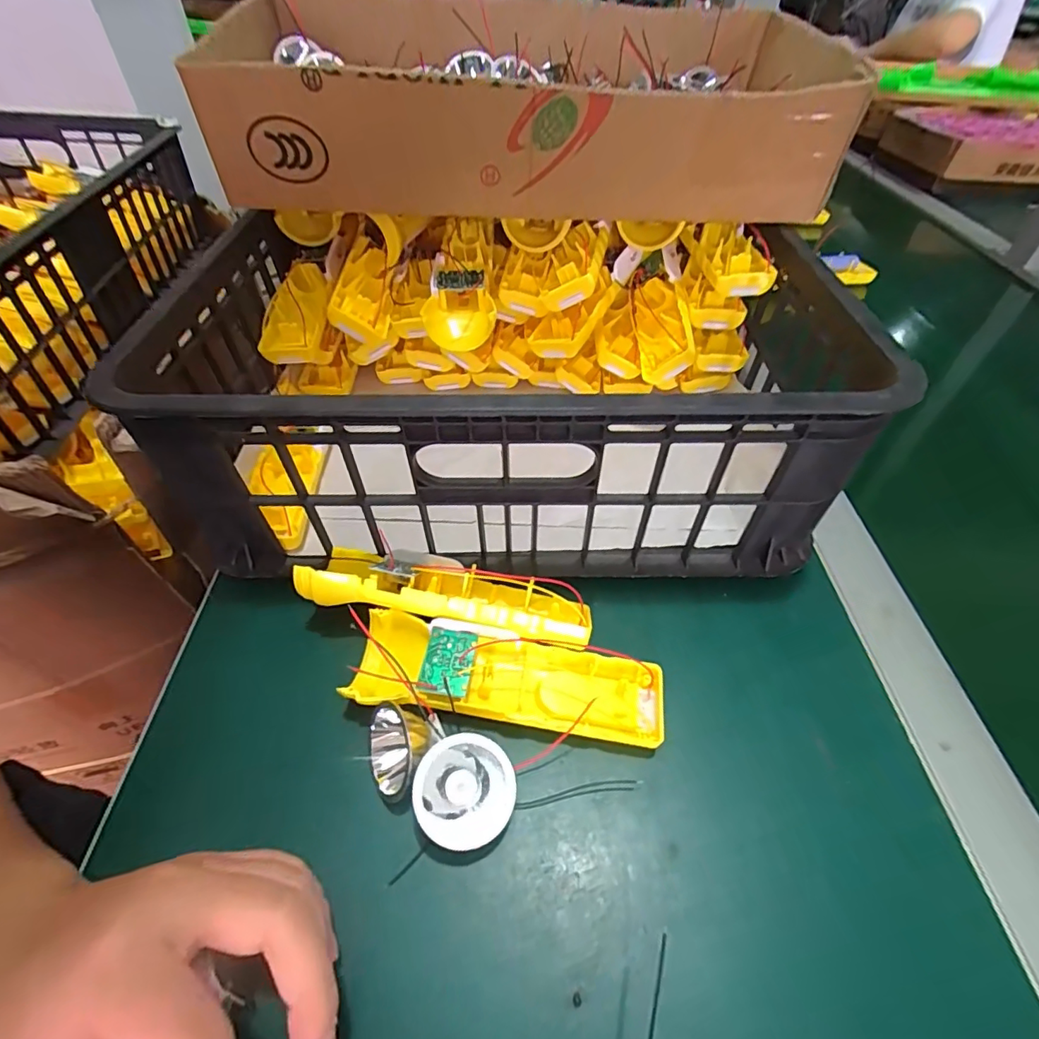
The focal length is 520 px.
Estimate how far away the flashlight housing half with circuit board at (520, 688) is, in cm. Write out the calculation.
Endpoints: (363, 655), (664, 703)
Actual size ≈ 16.2 cm
Apparent size = sqrt((664 - 363)^2 + (703 - 655)^2) = 305 px
Distance = focal length * actual size / apparent size = 520 * 16.2 / 305 = 27.6 cm
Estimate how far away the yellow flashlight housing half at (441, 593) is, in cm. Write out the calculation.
Endpoints: (292, 570), (591, 619)
Actual size ≈ 17.7 cm
Apparent size = sqrt((591 - 292)^2 + (619 - 570)^2) = 303 px
Distance = focal length * actual size / apparent size = 520 * 17.7 / 303 = 30.4 cm
